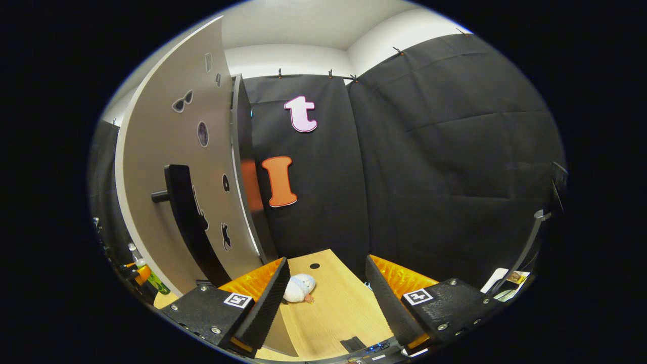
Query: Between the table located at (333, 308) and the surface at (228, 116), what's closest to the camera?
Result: Going with the surface at (228, 116).
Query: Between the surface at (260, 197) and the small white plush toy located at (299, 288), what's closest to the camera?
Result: Going with the small white plush toy located at (299, 288).
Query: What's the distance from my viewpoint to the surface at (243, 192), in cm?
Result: 39.6 cm.
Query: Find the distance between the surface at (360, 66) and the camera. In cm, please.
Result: 135.0 cm, roughly.
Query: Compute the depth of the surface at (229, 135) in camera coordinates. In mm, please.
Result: 366 mm, roughly.
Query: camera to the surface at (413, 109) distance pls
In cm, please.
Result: Looks like 64.5 cm.
